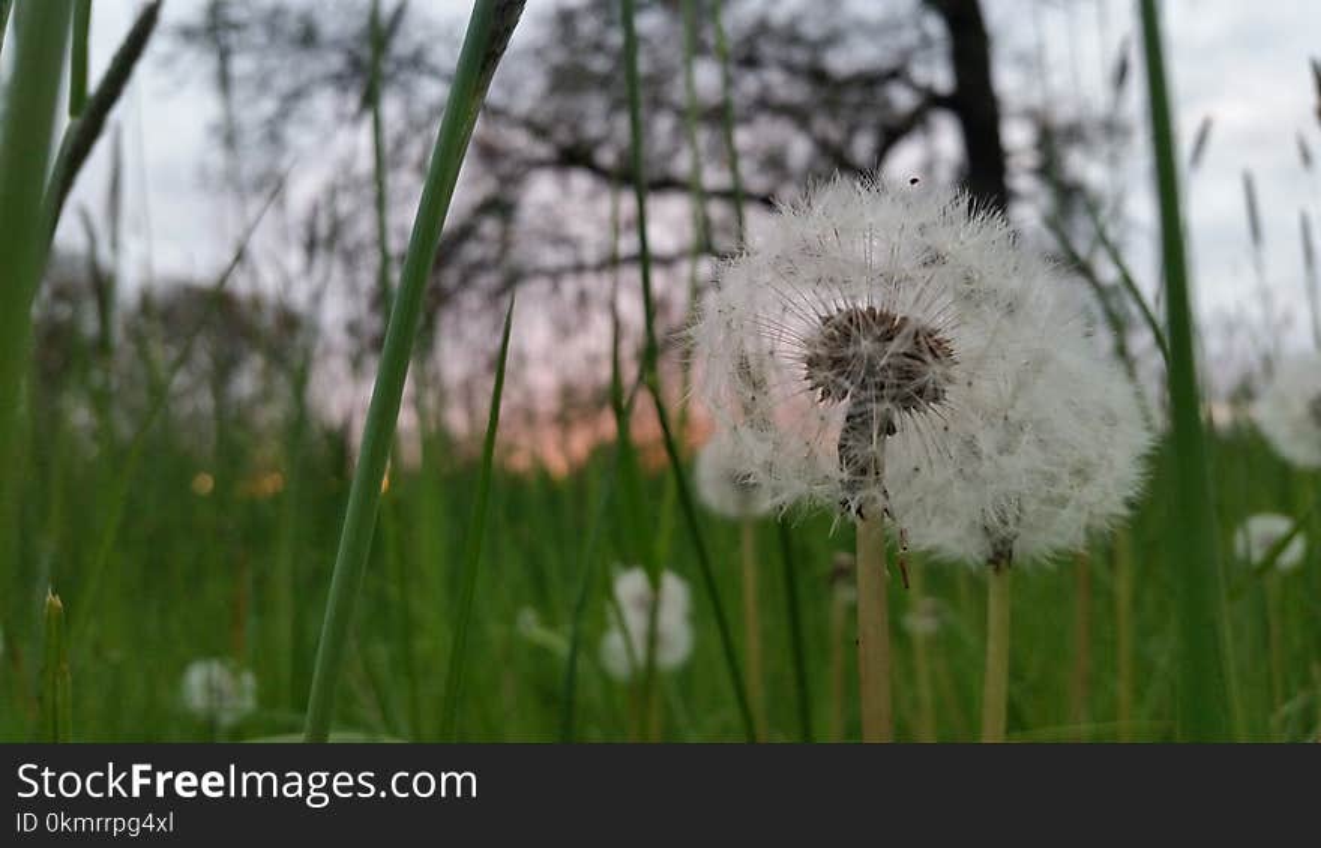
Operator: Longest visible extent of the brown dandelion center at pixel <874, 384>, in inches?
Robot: roughly 1.2 inches
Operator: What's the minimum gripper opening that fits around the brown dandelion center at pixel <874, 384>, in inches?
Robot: roughly 0.8 inches
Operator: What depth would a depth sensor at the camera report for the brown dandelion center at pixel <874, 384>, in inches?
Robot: roughly 10.8 inches
